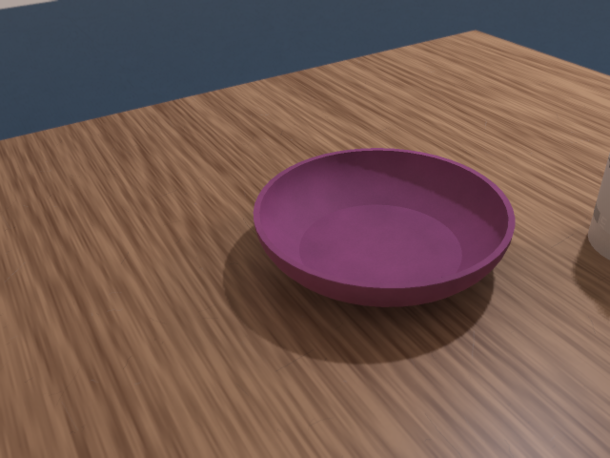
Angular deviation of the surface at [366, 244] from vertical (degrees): 90
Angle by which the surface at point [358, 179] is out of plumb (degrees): 42
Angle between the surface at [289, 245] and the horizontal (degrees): 35
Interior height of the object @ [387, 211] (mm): 28
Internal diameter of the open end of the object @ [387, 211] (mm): 133
